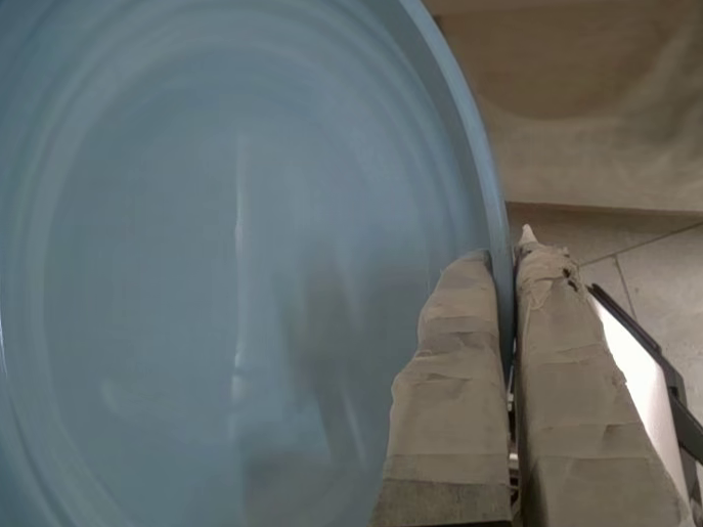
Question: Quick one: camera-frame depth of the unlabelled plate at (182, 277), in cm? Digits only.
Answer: 20.1

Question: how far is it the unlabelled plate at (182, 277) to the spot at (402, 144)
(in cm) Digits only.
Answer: 8.0

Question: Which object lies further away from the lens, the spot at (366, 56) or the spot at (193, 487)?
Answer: spot at (193, 487)

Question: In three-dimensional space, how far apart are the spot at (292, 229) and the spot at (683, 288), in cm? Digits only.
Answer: 96.4

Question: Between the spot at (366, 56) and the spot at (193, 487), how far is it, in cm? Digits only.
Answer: 13.0

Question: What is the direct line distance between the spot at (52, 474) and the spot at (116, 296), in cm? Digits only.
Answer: 5.7

